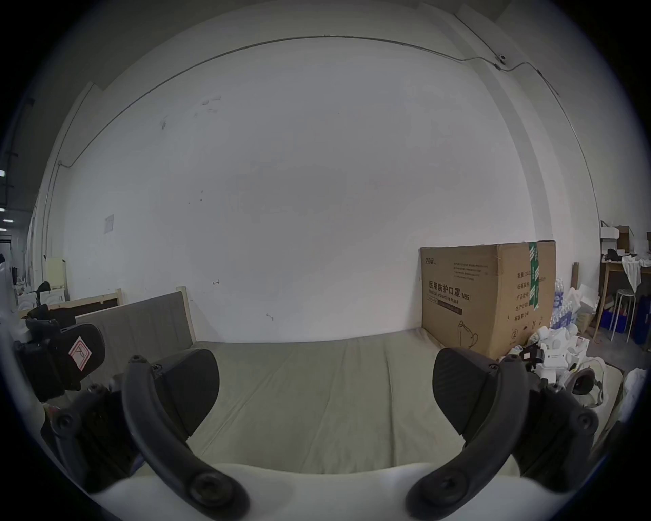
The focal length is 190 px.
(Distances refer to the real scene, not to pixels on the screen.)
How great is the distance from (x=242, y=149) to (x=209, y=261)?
0.76 m

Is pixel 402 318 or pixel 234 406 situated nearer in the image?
pixel 234 406

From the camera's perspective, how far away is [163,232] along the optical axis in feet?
3.48

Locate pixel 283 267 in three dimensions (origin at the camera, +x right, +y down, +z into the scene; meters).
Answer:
(-0.239, 0.037, 1.071)

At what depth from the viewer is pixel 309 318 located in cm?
107.7

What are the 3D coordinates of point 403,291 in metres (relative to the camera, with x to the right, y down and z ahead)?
(0.466, 0.182, 1.081)

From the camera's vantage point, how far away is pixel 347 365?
77.6cm

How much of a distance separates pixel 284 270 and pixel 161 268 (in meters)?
0.95

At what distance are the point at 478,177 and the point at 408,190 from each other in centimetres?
65.5

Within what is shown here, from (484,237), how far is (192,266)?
2.01 meters

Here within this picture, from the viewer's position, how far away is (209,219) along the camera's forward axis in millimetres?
1060

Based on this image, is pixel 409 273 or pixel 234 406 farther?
pixel 409 273

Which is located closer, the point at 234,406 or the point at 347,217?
the point at 234,406

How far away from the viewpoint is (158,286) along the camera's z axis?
1067 millimetres

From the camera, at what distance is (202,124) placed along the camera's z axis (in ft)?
3.41

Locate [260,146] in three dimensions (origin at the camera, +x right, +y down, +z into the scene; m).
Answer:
(-0.412, -0.734, 1.047)

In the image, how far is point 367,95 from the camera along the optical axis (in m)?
1.03

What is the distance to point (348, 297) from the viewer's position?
3.532 feet

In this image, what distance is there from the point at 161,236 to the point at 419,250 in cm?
176.6

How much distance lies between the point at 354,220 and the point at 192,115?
1.61 m

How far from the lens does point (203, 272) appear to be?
1070 mm
